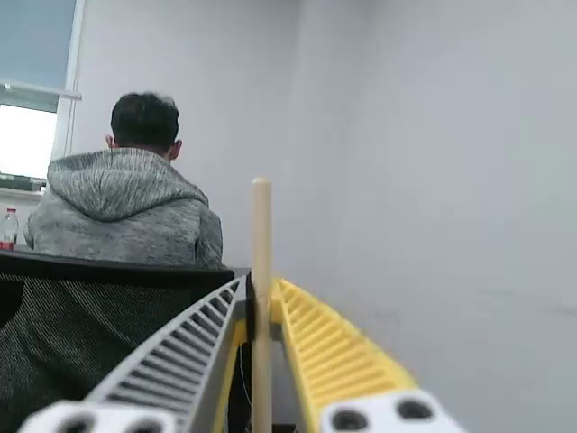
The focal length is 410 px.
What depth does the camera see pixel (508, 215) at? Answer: Pixel (508, 215) sits about 0.894 metres away.
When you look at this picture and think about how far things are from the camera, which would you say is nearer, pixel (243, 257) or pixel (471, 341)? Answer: Pixel (471, 341) is in front.
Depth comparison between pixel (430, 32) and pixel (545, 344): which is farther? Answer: Pixel (430, 32) is farther.
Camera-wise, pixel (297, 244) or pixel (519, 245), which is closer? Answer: Closer: pixel (519, 245)
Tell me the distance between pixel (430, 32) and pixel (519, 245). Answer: I get 0.672 metres.
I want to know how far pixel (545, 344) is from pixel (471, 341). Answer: I get 0.169 metres.
